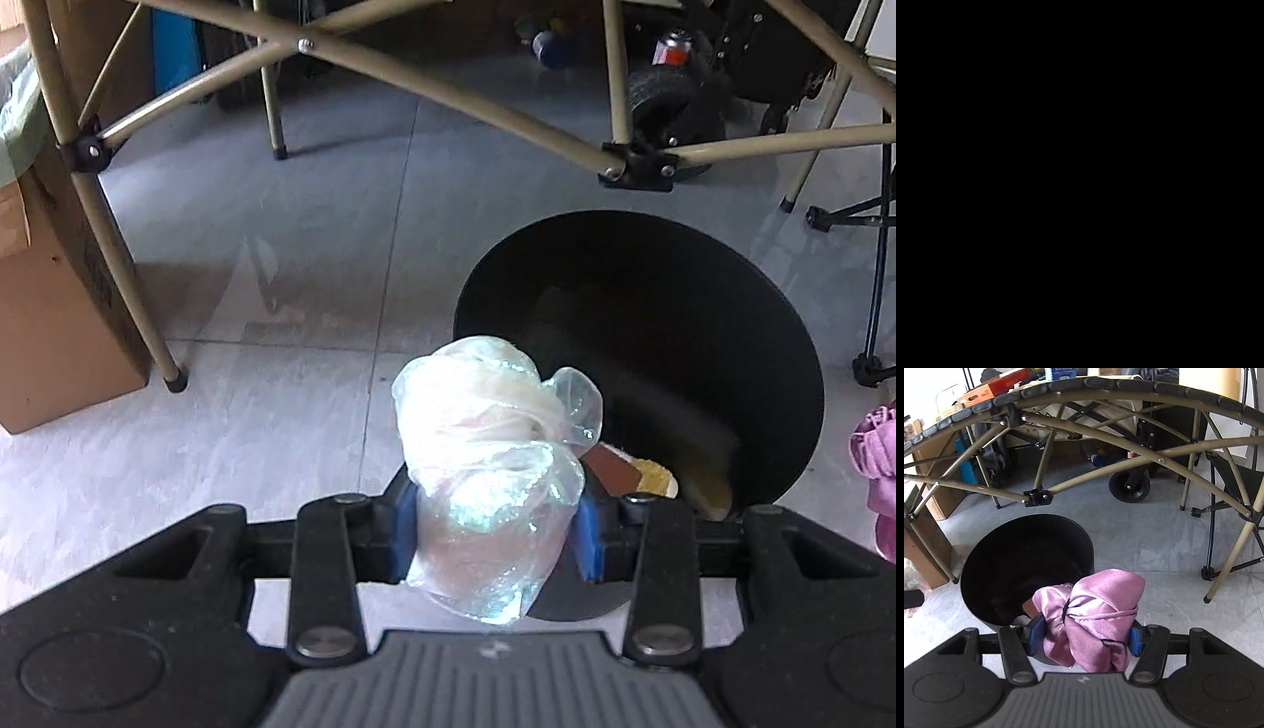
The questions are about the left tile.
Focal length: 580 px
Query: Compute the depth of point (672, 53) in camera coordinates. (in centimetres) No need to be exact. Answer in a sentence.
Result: In this image, the depth of point (672, 53) is roughly 80 cm.
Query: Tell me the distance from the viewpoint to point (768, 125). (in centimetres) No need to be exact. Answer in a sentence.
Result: In camera coordinates, point (768, 125) has a depth of 92 cm.
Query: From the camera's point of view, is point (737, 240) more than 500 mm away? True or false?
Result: True
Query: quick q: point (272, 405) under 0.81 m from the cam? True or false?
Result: True
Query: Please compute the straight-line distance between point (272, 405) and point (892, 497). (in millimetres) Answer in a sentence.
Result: The distance from point (272, 405) to point (892, 497) is 543 mm.
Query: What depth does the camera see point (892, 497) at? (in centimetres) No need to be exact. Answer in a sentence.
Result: The distance from the camera to point (892, 497) is 18 cm.
